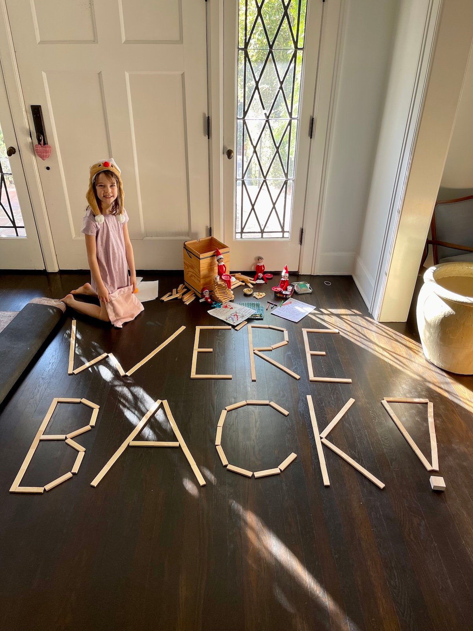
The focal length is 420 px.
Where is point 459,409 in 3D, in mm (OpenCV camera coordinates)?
(1214, 513, 2299)

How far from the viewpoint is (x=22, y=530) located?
1682 millimetres

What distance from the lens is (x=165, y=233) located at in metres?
3.61

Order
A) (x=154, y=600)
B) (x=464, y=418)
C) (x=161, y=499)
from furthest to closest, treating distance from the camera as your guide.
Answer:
(x=464, y=418) → (x=161, y=499) → (x=154, y=600)

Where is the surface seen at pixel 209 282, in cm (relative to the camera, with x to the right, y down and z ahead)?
(-22, -26, 337)

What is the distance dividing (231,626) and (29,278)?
3113mm

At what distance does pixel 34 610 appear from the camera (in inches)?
56.7

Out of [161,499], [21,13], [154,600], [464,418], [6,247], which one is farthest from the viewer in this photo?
[6,247]

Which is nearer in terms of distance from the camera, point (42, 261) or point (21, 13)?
point (21, 13)

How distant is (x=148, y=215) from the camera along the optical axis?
139 inches

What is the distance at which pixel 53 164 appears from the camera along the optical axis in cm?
328

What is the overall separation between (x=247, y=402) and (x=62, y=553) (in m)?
1.09

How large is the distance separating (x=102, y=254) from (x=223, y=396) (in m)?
1.33

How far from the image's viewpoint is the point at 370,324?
307cm

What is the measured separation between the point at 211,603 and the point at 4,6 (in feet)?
11.9

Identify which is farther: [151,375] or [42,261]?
[42,261]

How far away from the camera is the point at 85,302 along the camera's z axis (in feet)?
10.5

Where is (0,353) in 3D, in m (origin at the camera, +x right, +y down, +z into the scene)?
(-1.40, 0.22, 2.51)

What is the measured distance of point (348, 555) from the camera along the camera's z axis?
1.62 meters

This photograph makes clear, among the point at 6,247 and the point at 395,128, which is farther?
the point at 6,247

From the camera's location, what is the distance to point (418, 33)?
2.48 metres

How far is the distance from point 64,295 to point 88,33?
187 centimetres

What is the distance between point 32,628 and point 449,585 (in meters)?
1.45
